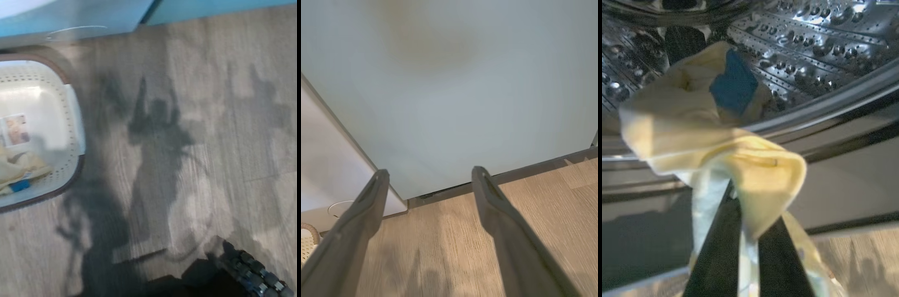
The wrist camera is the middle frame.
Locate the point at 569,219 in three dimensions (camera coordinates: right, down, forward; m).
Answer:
(0.252, 0.152, 0.442)

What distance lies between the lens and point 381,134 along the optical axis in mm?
296

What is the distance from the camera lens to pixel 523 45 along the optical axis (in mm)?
245

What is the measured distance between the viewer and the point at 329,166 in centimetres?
32.4

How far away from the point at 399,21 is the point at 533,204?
1.475 ft

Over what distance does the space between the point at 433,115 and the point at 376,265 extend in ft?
1.264

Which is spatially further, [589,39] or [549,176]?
[549,176]

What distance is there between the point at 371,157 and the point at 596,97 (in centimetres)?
37.7

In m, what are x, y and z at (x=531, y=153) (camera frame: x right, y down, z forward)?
(0.161, 0.009, 0.411)

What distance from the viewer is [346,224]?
6.9cm

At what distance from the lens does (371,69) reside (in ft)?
0.739

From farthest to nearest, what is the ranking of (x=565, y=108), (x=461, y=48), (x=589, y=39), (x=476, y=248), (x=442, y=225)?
(x=442, y=225) → (x=476, y=248) → (x=565, y=108) → (x=589, y=39) → (x=461, y=48)

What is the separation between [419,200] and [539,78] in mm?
395

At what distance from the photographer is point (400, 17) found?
0.194m

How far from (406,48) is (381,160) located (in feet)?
0.627

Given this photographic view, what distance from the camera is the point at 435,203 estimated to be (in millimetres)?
520

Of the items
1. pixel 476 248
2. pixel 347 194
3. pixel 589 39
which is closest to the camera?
pixel 589 39

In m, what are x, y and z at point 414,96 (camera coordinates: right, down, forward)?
(-0.046, -0.069, 0.263)

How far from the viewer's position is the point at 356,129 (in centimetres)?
28.0

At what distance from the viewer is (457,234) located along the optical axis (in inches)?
18.19

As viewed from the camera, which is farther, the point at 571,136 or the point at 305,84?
the point at 571,136

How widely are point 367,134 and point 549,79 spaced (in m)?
0.271

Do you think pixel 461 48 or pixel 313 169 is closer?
pixel 461 48
